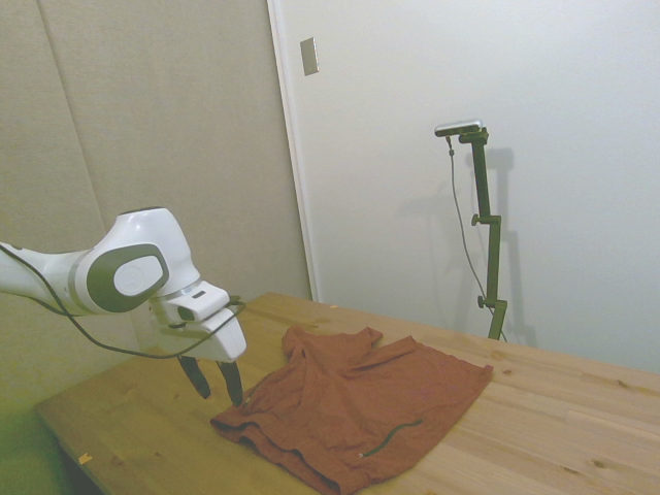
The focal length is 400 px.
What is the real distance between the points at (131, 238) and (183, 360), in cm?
26.1
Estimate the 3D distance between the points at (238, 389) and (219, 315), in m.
0.155
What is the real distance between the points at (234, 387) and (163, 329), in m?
0.163
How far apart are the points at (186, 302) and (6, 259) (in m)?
0.231
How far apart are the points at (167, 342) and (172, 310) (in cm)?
12.0
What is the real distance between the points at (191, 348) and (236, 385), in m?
0.099
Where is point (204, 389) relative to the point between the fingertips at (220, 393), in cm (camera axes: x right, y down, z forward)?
-3.4, 0.0, 2.1
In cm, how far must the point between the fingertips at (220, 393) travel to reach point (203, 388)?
4.0
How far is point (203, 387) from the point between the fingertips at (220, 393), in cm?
4.1
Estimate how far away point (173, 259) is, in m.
0.624
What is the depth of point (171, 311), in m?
0.627
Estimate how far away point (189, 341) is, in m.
0.673
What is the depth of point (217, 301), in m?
0.628
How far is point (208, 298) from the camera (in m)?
0.621
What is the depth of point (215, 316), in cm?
62.0
